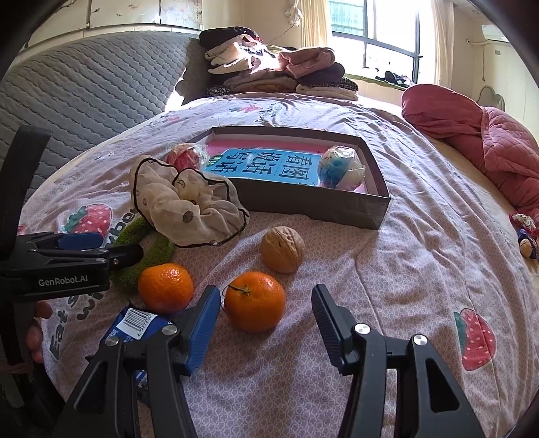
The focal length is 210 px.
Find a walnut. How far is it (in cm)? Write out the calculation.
Location: (283, 245)
Edges: (275, 270), (290, 227)
Size in pixels = sqrt((290 - 275)^2 + (270 - 227)^2) = 46 px
True size: about 3.3 cm
Depth = focal length * true size / size in pixels = 210 * 3.3 / 46 = 15.1 cm
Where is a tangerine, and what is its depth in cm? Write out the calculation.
Location: (255, 298)
Edges: (224, 298), (285, 305)
Size in pixels = sqrt((285 - 224)^2 + (305 - 298)^2) = 61 px
True size: about 3.6 cm
Depth = focal length * true size / size in pixels = 210 * 3.6 / 61 = 12.4 cm
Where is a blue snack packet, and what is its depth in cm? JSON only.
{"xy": [133, 324], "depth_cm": 10.0}
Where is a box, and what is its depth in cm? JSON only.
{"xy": [356, 209], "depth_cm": 18.1}
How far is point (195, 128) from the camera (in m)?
0.471
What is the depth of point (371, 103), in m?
0.919
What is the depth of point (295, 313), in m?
0.130
